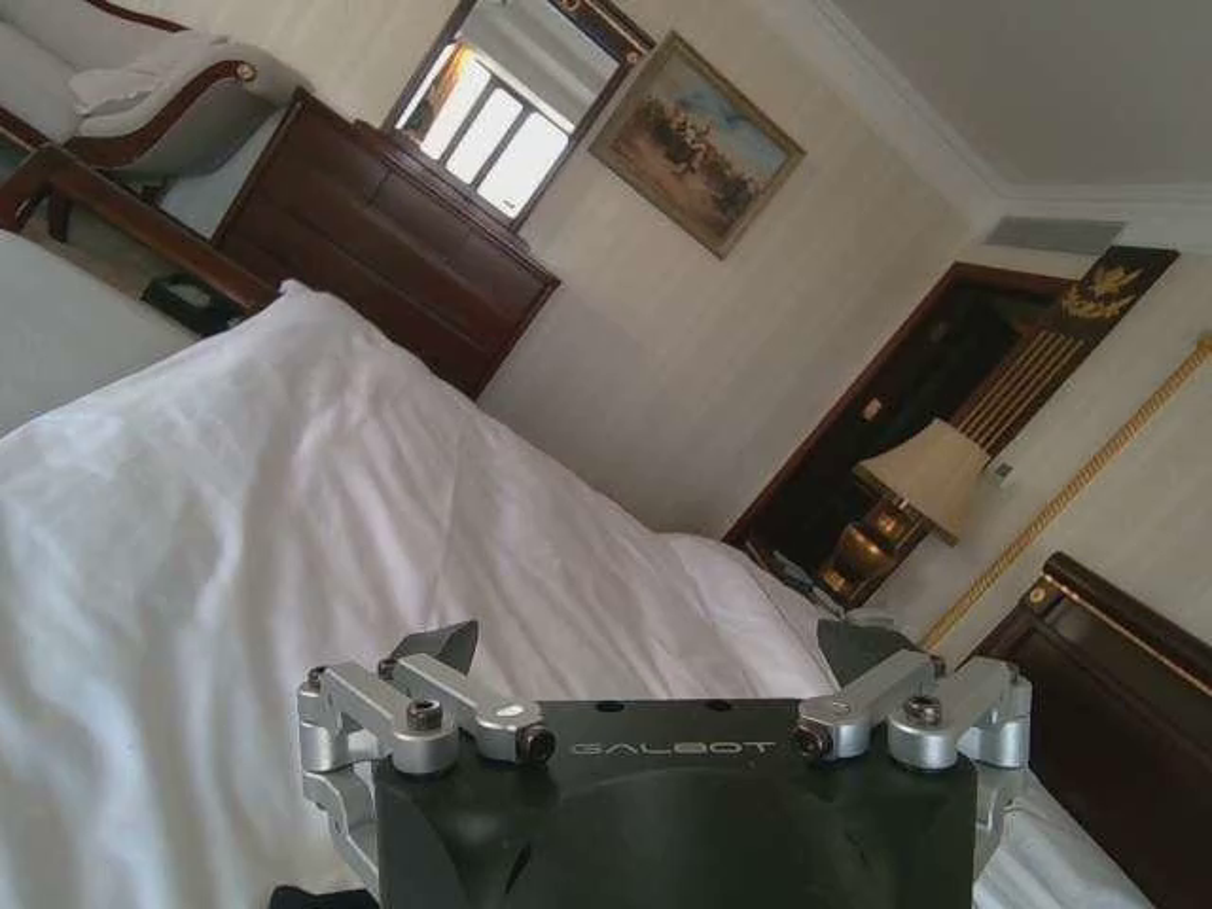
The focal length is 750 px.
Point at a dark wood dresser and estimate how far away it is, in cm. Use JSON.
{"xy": [338, 213], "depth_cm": 281.4}
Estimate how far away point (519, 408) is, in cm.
363.4
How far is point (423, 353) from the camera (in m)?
3.045
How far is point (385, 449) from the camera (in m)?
1.058
